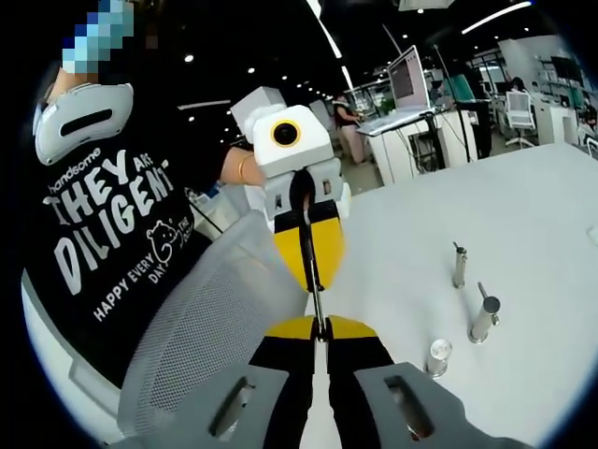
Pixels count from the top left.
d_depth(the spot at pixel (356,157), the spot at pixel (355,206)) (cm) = 301.9
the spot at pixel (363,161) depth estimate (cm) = 360.3
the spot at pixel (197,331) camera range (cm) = 20.5
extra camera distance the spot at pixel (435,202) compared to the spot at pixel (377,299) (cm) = 12.4
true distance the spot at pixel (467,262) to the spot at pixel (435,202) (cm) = 19.8
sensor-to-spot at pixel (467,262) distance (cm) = 22.5
